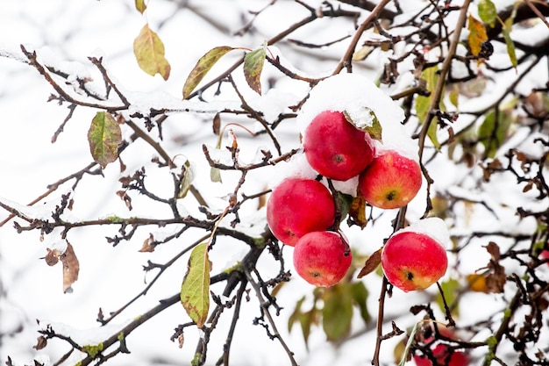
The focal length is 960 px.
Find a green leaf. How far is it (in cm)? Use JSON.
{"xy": [197, 285], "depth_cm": 87.6}
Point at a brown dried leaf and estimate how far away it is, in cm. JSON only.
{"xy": [69, 268], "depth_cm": 97.0}
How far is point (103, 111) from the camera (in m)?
0.950
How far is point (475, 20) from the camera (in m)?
1.139
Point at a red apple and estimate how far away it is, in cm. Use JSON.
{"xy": [336, 147], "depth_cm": 81.8}
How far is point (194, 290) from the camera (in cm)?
87.5
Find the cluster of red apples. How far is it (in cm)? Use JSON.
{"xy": [319, 207], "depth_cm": 85.1}
